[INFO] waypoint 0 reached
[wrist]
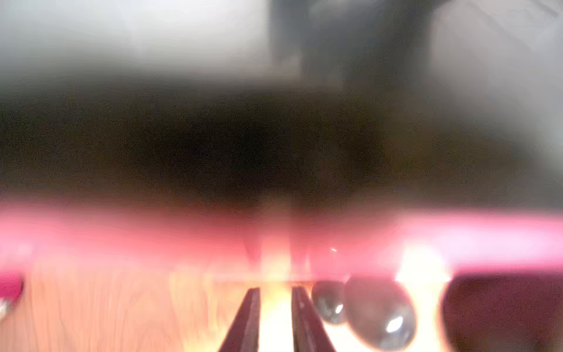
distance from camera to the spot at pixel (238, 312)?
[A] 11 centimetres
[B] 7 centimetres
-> B
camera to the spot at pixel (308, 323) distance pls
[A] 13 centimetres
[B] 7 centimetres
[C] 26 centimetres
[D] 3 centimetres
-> B
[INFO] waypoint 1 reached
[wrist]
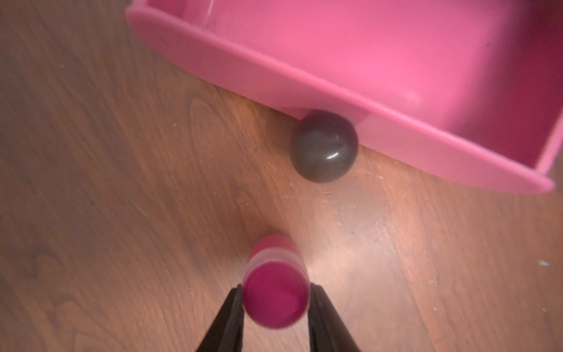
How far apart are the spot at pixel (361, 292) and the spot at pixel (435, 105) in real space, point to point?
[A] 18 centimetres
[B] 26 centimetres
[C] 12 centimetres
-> C
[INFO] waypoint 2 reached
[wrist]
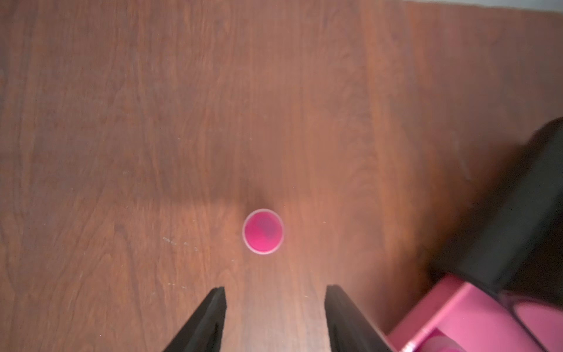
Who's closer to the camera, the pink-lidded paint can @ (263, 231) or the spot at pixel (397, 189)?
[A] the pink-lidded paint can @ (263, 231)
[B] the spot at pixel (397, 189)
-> A
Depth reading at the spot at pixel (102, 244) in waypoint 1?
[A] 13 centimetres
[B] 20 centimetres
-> A
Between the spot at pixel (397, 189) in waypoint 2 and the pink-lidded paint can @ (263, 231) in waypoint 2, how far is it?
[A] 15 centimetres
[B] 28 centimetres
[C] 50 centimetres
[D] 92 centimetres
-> A
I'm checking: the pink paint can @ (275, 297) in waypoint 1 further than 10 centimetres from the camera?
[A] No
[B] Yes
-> A
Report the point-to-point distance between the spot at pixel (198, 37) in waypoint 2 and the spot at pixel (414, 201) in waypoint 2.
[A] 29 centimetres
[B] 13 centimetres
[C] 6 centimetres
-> A
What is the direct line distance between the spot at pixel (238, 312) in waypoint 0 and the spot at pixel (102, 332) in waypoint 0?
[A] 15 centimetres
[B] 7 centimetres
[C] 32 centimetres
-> A
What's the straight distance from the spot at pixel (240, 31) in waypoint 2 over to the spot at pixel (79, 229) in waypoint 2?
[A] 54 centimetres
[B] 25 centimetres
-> B
